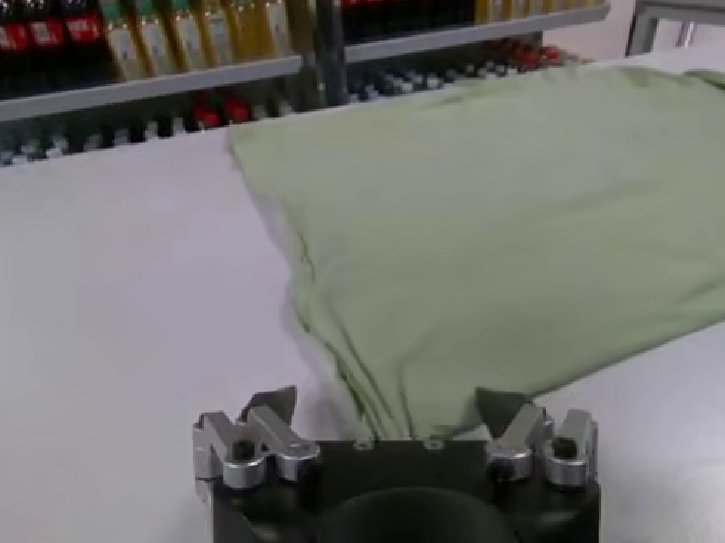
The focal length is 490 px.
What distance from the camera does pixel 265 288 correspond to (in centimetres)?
32.7

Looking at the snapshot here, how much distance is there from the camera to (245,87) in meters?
1.413

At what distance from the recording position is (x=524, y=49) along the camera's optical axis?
63.38 inches

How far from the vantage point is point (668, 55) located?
29.51 inches

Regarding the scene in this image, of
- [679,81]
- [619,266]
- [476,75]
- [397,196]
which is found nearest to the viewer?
[619,266]

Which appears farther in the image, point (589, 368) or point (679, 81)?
point (679, 81)

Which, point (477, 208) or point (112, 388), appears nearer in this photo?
point (112, 388)

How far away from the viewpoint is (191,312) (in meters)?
0.311

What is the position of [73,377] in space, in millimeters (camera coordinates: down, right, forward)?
(59, -163, 270)

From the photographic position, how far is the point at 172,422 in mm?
241

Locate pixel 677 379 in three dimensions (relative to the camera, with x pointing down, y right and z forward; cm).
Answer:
(5.5, 15.9, 24.4)

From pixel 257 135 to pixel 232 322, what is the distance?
31.9cm

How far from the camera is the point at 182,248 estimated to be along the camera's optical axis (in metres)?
0.375

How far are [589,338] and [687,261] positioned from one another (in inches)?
4.25

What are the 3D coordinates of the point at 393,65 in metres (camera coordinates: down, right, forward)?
(-0.653, 0.098, 1.555)

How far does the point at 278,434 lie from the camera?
17.4 cm

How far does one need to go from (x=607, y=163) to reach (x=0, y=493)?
1.612 feet

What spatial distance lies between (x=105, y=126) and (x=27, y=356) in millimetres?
1251

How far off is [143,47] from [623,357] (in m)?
1.216

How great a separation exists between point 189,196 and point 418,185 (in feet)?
0.683

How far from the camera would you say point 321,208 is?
0.411 meters

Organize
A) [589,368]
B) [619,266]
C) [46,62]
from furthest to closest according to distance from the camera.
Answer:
[46,62]
[619,266]
[589,368]

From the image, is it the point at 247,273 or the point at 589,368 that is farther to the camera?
the point at 247,273
